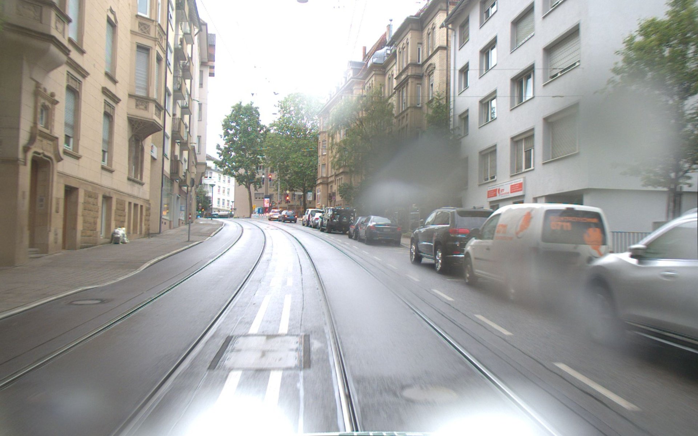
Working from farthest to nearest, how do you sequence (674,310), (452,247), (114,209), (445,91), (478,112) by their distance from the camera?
(445,91) > (478,112) > (114,209) > (452,247) > (674,310)

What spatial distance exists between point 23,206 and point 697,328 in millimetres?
16276

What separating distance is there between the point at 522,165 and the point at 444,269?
590 inches

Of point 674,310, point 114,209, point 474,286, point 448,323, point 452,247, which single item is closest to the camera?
point 674,310

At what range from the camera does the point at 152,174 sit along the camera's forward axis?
34126 mm

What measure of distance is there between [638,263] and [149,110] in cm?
2465

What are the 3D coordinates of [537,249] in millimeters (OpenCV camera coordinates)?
(3245, 585, 10415)

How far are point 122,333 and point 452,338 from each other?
14.4ft

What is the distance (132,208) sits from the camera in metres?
27.3

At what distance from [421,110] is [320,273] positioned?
3377 centimetres

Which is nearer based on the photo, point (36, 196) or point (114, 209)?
point (36, 196)

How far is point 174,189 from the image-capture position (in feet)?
131

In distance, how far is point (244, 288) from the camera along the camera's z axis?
502 inches

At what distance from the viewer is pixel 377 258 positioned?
21040mm

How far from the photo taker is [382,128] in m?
53.6

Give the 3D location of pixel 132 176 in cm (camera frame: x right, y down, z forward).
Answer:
(-1038, -170, 2736)

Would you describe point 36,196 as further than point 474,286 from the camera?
Yes

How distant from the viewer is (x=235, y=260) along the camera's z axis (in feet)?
64.4

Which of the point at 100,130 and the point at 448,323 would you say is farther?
the point at 100,130

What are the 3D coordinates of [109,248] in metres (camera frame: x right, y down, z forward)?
(-9.46, 1.26, 22.67)

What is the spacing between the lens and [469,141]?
119ft

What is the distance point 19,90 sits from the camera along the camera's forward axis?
16.2 metres

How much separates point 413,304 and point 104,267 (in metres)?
10.5
